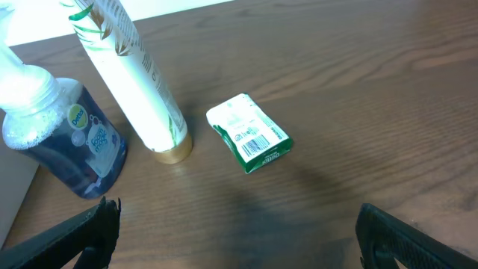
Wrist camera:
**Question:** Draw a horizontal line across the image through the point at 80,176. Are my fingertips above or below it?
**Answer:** below

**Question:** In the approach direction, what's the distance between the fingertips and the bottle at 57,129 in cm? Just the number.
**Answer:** 10.7

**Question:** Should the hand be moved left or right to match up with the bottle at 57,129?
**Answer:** left

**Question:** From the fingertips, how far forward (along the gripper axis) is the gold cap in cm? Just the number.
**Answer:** 15.2

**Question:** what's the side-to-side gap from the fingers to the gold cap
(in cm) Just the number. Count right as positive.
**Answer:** -7.0

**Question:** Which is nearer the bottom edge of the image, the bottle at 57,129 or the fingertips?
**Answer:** the fingertips

